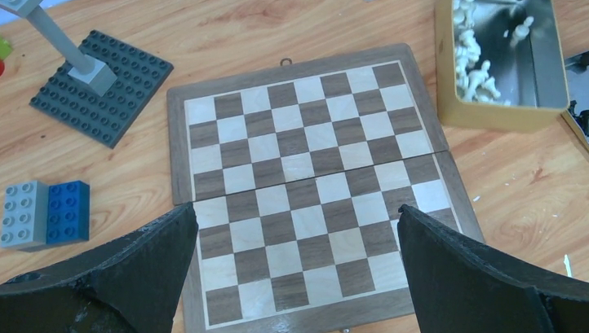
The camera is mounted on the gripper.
Question: What's the depth to pixel <123, 93> in mm?
Answer: Roughly 430 mm.

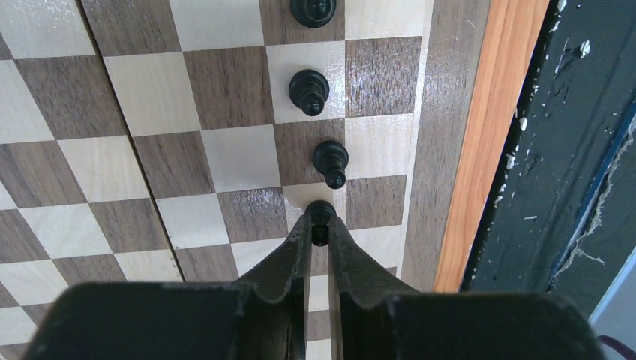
Question: What's the depth to pixel <127, 73> in mm?
Answer: Roughly 118 mm.

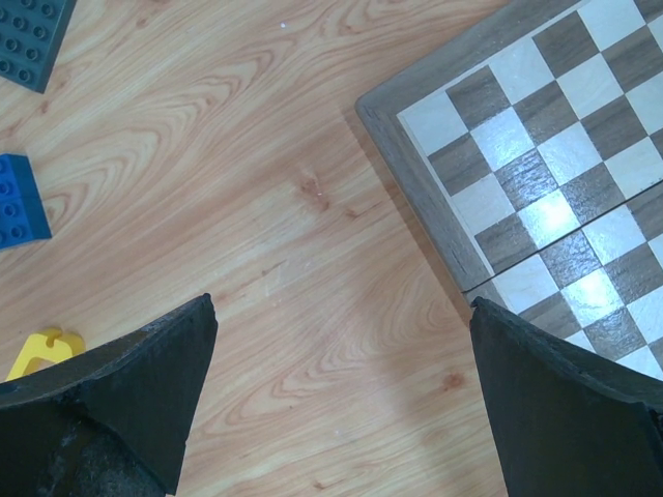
Question: What's the depth to pixel <180, 450> in mm?
Answer: Roughly 118 mm.

